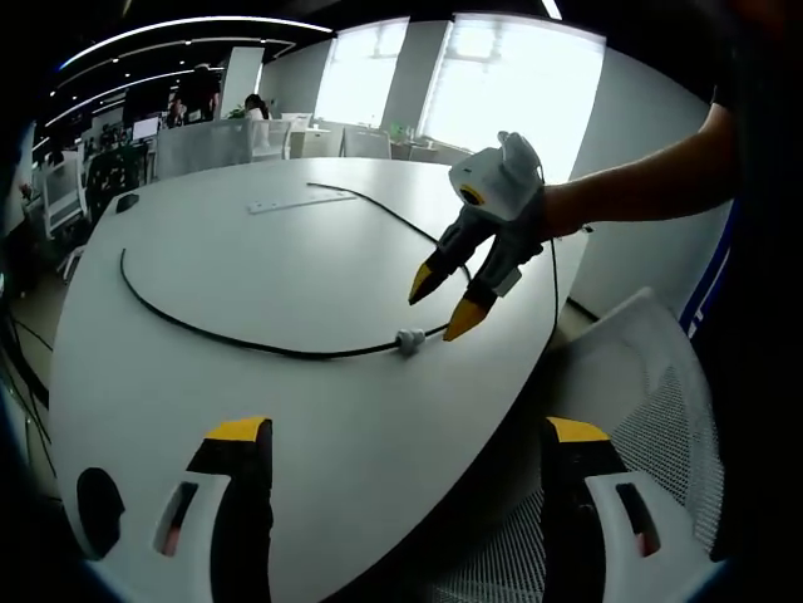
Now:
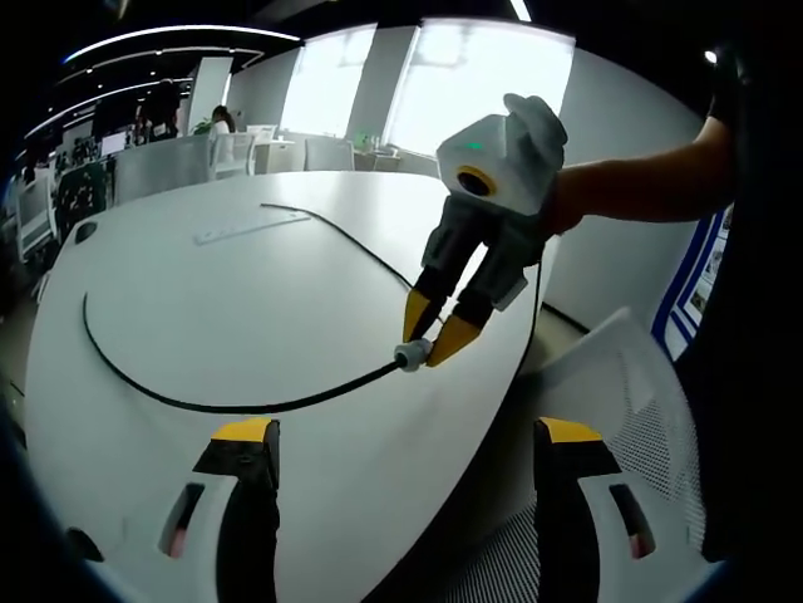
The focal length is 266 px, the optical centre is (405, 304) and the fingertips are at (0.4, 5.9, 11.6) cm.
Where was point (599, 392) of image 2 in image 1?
[622, 362]
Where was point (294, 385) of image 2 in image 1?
[338, 334]
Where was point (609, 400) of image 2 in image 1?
[631, 375]
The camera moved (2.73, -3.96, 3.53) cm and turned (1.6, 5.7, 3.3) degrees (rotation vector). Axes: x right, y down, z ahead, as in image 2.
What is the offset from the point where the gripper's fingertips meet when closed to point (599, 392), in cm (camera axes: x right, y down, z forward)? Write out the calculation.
Same point in image 1: (622, 362)
Lens distortion: too large to triangulate
Depth by eye ≈ 24.3 cm
Right of the camera ≈ 23.1 cm
Down from the camera ≈ 10.5 cm
From the fingertips = (right, down, depth) − fingertips = (23.1, 10.5, 24.3) − (0.4, 5.9, 11.6) = (22.7, 4.6, 12.7) cm
If I closed now, would that point be between the fingertips? no
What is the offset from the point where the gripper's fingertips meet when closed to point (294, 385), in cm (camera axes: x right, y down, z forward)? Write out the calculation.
Same point in image 1: (338, 334)
Lens distortion: too large to triangulate
Depth by eye ≈ 24.9 cm
Right of the camera ≈ -11.6 cm
Down from the camera ≈ 8.3 cm
From the fingertips = (right, down, depth) − fingertips = (-11.6, 8.3, 24.9) − (0.4, 5.9, 11.6) = (-12.0, 2.4, 13.3) cm
If I closed now, would that point be between the fingertips? no
